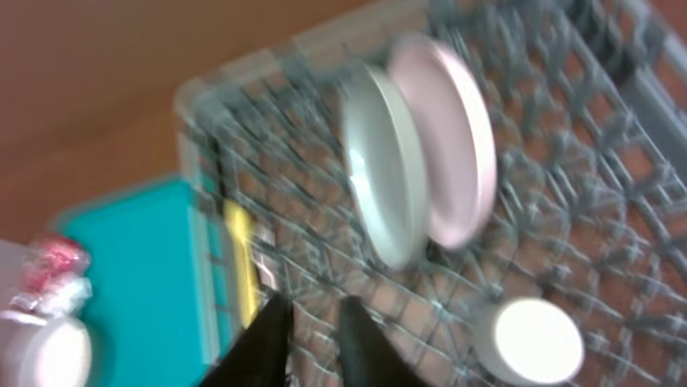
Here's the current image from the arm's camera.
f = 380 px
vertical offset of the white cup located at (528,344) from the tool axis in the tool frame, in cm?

Down by 15.0 cm

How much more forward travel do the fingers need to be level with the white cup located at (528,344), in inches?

~4.8 in

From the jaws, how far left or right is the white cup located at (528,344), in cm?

Right by 15.5 cm

